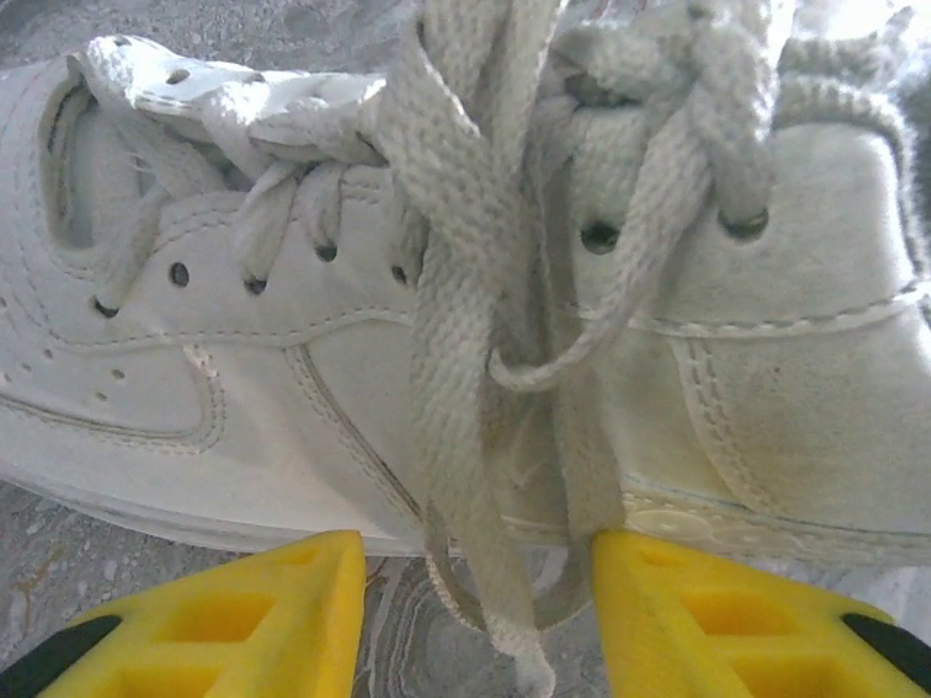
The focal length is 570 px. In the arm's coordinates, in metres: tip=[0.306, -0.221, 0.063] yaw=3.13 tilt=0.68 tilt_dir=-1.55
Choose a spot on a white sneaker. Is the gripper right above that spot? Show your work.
White sneaker: pixel (214, 298)
Spot straight below the gripper: (480, 564)
Error right in the picture ≈ -0.039 m
Error up in the picture ≈ 0.041 m
Picture right, in the arm's axes = (cos(yaw), sin(yaw)) = (cos(3.13), sin(3.13)) = (-1.000, 0.012)
Picture up, in the arm's axes = (-sin(yaw), cos(yaw)) = (-0.012, -1.000)
Move = error right · picture right + error up · picture up = -0.039 · (-1.000, 0.012) + 0.041 · (-0.012, -1.000) = (0.039, -0.041) m
Target = tip + move = (0.306, -0.221) + (0.039, -0.041) = (0.345, -0.262) m
Distance to move = √(0.039² + (-0.041)²) = 0.057 m
Lined up (within 0.02 m)? 0.057 ≥ 0.02, so no
